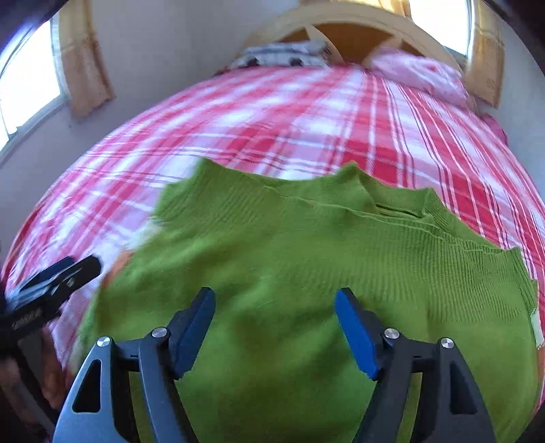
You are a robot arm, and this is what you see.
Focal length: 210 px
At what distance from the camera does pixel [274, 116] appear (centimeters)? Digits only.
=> 35.1
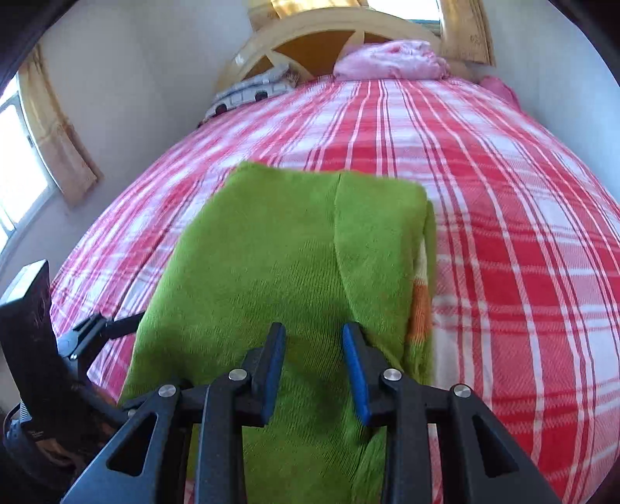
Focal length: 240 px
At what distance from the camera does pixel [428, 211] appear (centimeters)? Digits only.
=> 17.3
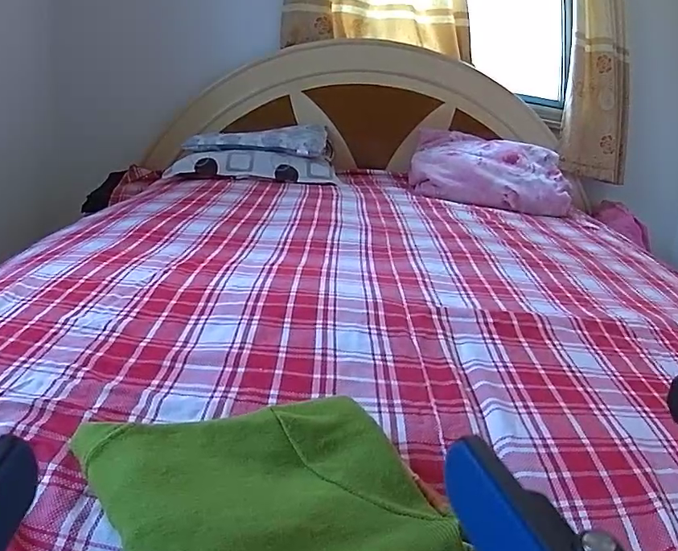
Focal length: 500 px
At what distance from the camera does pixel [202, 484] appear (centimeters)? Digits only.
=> 29.0
